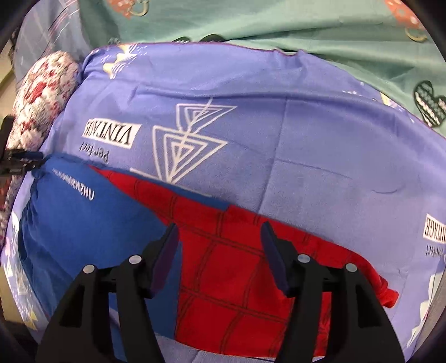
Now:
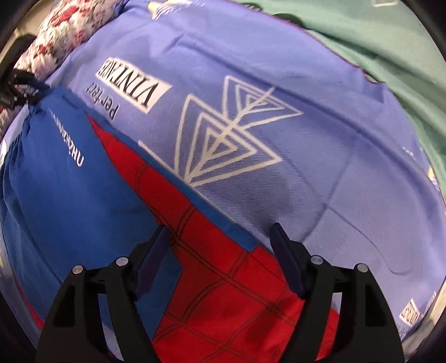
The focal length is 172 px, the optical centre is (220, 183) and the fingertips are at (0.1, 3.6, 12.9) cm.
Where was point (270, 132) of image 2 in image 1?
[214, 128]
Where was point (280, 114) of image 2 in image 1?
[219, 114]
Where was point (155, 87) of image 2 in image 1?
[131, 129]
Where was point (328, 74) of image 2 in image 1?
[252, 69]
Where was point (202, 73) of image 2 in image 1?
[159, 109]
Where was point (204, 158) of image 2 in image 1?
[175, 162]
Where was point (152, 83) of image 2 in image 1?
[127, 127]
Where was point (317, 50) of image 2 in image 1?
[239, 54]
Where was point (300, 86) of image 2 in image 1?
[230, 88]
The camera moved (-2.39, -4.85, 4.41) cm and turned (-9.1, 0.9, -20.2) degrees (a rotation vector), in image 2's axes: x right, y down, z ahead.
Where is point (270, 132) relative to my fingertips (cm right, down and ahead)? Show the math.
Same point in image 1: (214, 128)
Lens distortion: small
With the camera's turn undone = (214, 128) rotated by (9.1, -0.9, 20.2) degrees = (237, 98)
Shift in y = 98 − 132 = -34 px
Pixels from centre = 98 − 183 = -85 px
Depth = (focal length × move down − pixels from centre × move ahead) ÷ shift = (172 × (-4.85) − (-85) × 4.41) ÷ (-34) = (-834.2 − (-374.85)) ÷ (-34) = -459.35 ÷ (-34) = 13.5 cm
Right of the camera ≈ 4.2 cm
Down from the camera ≈ -4.2 cm
Offset = (right, down, depth) − fingertips = (4.2, -4.2, 13.5) − (0.1, 3.6, 12.9) = (4.1, -7.8, 0.6) cm
Between the fingers? no
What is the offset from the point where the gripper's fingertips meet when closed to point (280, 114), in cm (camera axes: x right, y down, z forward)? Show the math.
Same point in image 1: (219, 114)
Lens distortion: too large to triangulate
Depth by eye ≈ 13.9 cm
Right of the camera ≈ 5.3 cm
Down from the camera ≈ -6.1 cm
Offset = (right, down, depth) − fingertips = (5.3, -6.1, 13.9) − (0.1, 3.6, 12.9) = (5.2, -9.7, 1.0) cm
Between the fingers? no
